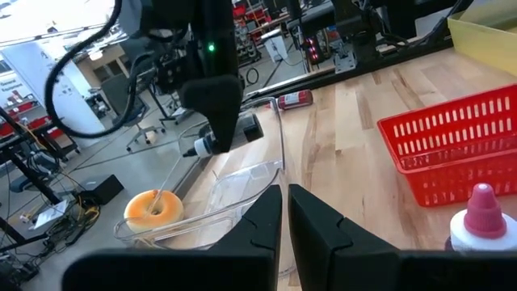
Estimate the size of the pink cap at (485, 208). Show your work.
Real size ≈ 2.8 cm
Edges: (485, 183), (485, 238)
Size in pixels = 238 - 183 = 55 px
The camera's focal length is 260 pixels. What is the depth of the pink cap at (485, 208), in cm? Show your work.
Depth = focal length · real size / size in pixels = 260 · 2.8 / 55 = 13.2 cm
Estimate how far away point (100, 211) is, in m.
2.72
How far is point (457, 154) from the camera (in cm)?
30.0
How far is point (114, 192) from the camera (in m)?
2.96
